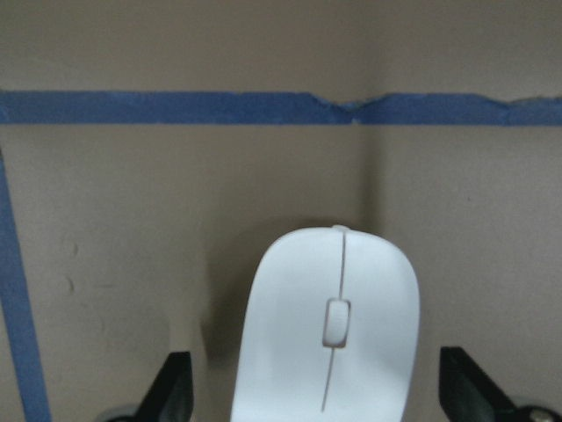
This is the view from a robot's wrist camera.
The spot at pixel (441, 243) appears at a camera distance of 14.2 centimetres.
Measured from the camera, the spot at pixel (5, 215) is 13.2 centimetres away.
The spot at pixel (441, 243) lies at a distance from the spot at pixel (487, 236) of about 1.7 centimetres.
